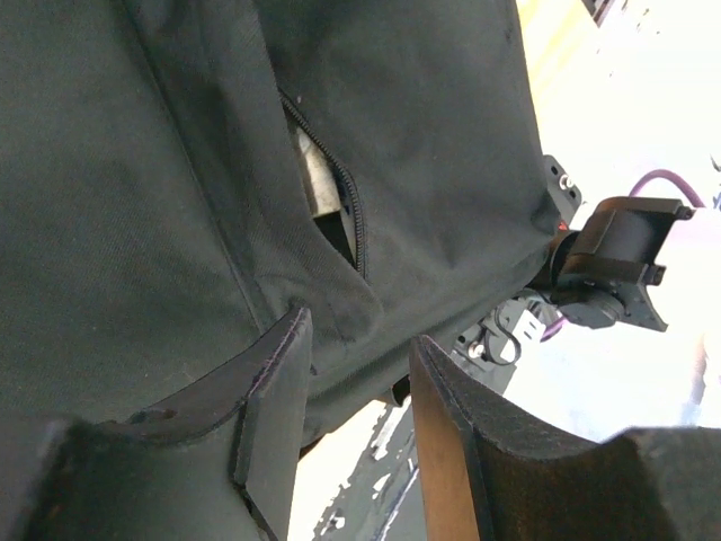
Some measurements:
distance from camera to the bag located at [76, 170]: 19 cm
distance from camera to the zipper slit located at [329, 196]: 22 cm
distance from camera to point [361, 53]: 24 cm
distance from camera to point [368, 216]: 22 cm
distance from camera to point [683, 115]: 57 cm
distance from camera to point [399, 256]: 23 cm
